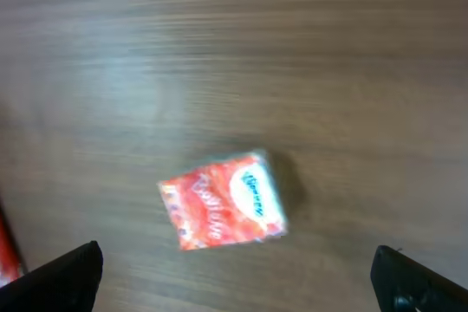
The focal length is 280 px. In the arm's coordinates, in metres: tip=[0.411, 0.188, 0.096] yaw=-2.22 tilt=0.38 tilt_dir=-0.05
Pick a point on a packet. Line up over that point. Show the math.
Packet: pixel (222, 201)
Where the gripper would land: (264, 198)
Error right in the picture ≈ -0.026 m
Error up in the picture ≈ -0.004 m
Picture right, in the arm's axes = (cos(yaw), sin(yaw)) = (cos(-2.22), sin(-2.22)) = (-0.605, -0.797)
Picture up, in the arm's axes = (-sin(yaw), cos(yaw)) = (0.797, -0.605)
Move = error right · picture right + error up · picture up = -0.026 · (-0.605, -0.797) + (-0.004) · (0.797, -0.605) = (0.013, 0.023) m
New position = tip + move = (0.411, 0.188) + (0.013, 0.023) = (0.424, 0.211) m
Length of the move = √(0.013² + 0.023²) = 0.026 m
Lined up already (within 0.02 m)? 0.026 ≥ 0.02, so no
